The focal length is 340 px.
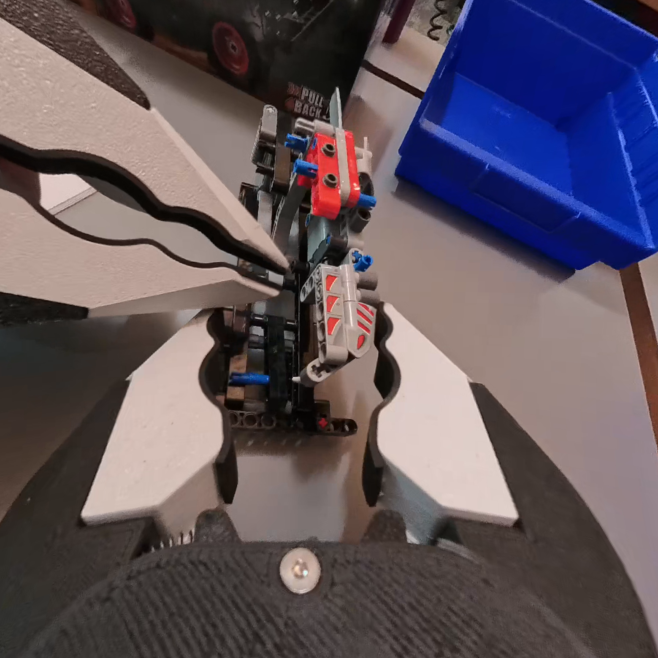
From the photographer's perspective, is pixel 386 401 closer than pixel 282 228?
Yes

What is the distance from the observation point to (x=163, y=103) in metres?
0.25

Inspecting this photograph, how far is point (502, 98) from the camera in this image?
0.46 meters

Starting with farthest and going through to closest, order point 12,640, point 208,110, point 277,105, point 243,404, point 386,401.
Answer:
point 277,105
point 208,110
point 243,404
point 386,401
point 12,640

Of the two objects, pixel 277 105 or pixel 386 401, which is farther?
pixel 277 105

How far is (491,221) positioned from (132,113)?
0.949ft

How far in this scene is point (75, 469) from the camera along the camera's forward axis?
6.3cm

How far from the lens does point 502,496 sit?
0.07 m

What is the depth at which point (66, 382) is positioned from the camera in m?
0.14

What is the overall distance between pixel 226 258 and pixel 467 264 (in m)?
0.19

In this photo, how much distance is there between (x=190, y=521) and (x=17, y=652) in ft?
0.09

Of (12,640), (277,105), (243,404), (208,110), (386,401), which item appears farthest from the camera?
(277,105)

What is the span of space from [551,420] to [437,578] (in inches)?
8.73

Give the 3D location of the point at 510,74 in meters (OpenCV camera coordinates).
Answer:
(0.217, -0.309, 0.440)

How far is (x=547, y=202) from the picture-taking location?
0.27 meters

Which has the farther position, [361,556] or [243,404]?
[243,404]

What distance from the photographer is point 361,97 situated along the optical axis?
13.77 inches

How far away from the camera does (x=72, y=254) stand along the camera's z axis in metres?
0.08

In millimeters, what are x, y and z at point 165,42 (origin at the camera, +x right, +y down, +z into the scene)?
(-138, -238, 275)

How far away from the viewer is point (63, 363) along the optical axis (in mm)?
146

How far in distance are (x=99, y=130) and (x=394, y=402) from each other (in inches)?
4.09

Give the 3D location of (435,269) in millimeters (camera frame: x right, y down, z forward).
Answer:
(78, -44, 263)

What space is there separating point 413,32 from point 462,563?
2.019 feet
